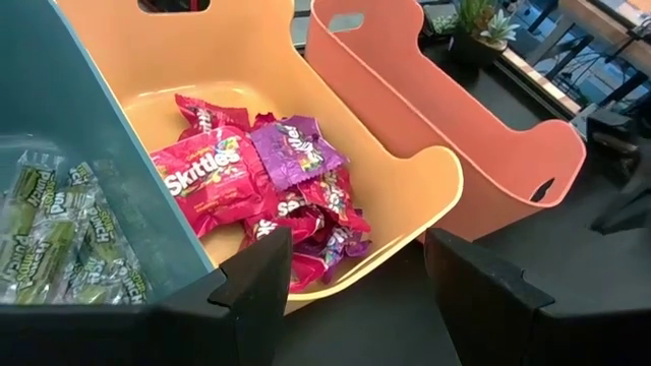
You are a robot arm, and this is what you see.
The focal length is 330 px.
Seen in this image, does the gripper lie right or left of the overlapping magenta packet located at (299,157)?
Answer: right
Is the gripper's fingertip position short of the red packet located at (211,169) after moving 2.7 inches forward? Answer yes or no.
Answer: yes
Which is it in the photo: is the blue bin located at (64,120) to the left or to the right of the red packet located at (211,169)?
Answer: left
